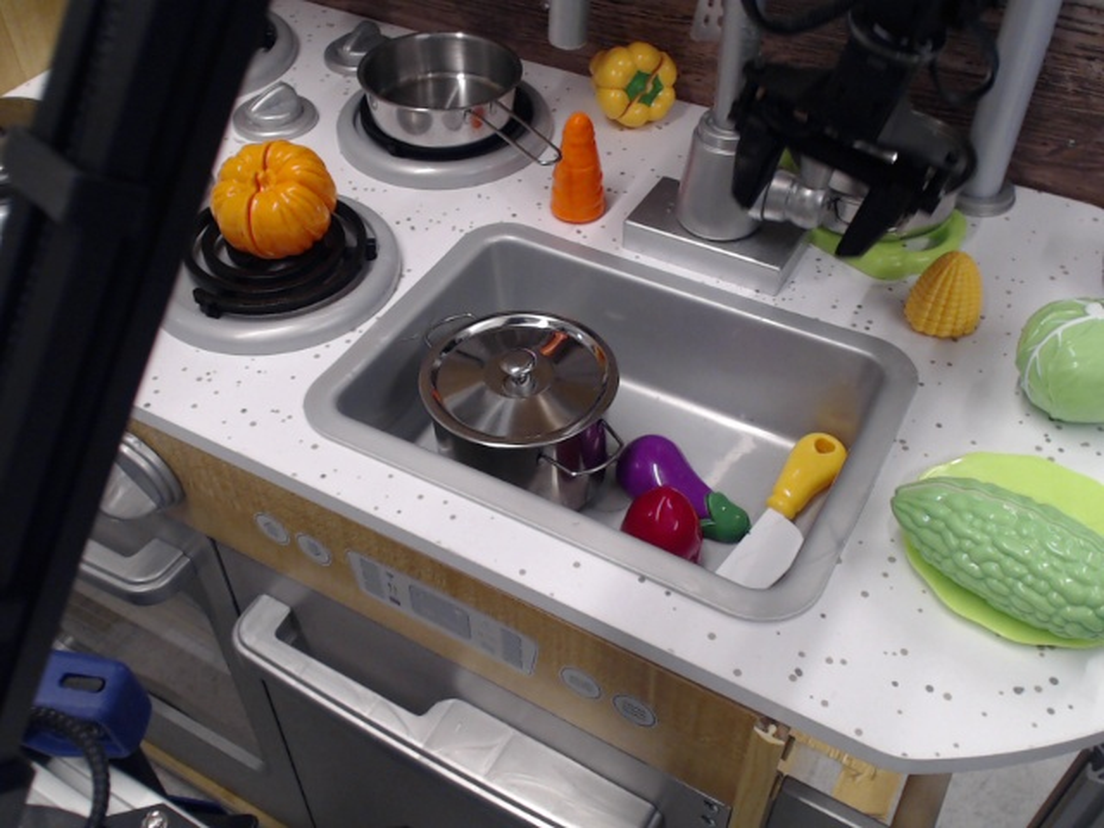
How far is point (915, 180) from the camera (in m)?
0.46
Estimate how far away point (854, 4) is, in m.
0.42
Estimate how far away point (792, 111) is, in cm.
48.1
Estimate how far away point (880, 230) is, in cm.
47.5
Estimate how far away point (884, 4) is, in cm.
40.3
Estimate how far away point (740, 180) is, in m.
0.50
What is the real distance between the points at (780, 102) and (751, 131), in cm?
1.8
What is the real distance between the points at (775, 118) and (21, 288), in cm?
37.3
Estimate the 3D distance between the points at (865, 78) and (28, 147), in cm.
34.9
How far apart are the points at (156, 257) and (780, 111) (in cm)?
36.4
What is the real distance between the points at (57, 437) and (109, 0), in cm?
6.9
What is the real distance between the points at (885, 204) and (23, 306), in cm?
38.4
